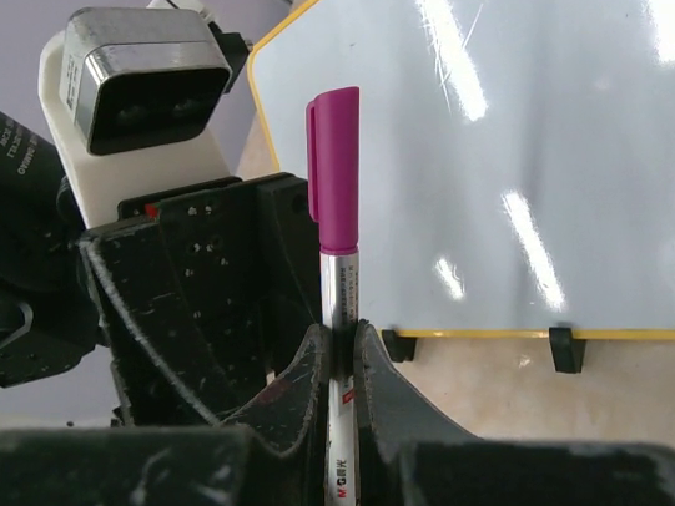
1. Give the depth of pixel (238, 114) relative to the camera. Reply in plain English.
The distance between the camera and pixel (238, 114) comes out to 89.3cm.
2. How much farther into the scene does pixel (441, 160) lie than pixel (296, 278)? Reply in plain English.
The difference in camera distance, pixel (441, 160) minus pixel (296, 278), is 15.3cm.
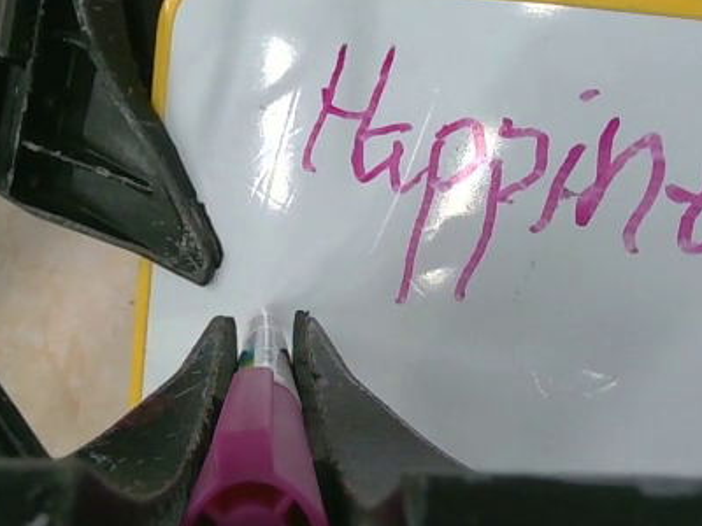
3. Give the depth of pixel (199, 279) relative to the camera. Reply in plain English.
The distance between the camera and pixel (199, 279) comes out to 23.1cm.
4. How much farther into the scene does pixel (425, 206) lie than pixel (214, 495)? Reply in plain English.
The difference in camera distance, pixel (425, 206) minus pixel (214, 495), is 12.2cm.
